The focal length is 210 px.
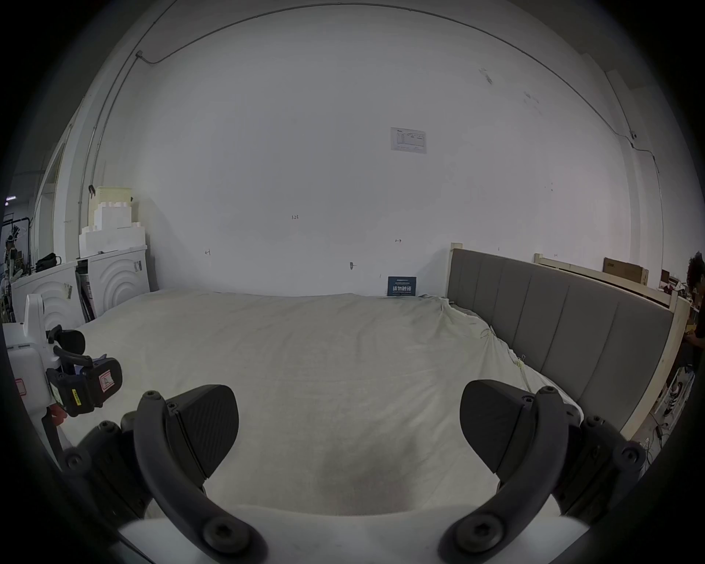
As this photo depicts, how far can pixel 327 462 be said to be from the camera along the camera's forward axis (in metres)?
0.273

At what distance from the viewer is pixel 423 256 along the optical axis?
1214 millimetres

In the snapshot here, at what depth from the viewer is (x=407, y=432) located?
1.093 ft

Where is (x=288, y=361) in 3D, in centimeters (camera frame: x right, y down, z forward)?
(-18.5, 22.5, 55.4)

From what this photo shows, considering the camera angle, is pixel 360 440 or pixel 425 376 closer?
pixel 360 440

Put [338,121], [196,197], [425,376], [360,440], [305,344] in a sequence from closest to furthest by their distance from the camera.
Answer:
[360,440] < [425,376] < [305,344] < [338,121] < [196,197]

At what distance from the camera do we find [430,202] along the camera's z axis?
1.140 m

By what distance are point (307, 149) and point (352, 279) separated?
83.5 centimetres

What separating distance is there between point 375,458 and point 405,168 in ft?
4.279

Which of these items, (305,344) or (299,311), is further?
(299,311)

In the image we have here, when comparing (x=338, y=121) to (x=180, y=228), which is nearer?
(x=338, y=121)

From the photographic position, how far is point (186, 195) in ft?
3.568

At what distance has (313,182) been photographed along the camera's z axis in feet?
3.646

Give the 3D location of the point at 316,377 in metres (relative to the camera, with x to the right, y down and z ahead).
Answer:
(-0.094, 0.244, 0.499)

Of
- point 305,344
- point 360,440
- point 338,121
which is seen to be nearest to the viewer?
point 360,440

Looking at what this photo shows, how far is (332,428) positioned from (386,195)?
1141mm

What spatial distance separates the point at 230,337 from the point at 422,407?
638 millimetres

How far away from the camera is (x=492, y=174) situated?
1083mm

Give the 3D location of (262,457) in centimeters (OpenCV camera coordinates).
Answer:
(-15.9, 30.9, 26.1)

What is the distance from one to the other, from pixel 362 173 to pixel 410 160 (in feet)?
0.999

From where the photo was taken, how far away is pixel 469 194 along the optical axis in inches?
44.18

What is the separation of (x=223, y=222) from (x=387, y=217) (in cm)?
103.9

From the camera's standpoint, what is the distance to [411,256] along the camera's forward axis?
3.986 ft
